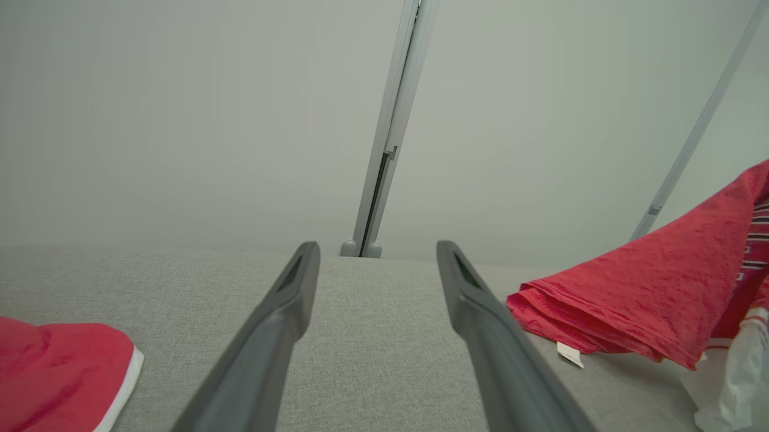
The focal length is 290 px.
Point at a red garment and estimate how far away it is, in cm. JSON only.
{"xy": [637, 300], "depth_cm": 32.8}
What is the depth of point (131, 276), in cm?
29.6
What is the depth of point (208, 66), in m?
0.530
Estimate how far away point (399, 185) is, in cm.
74.0
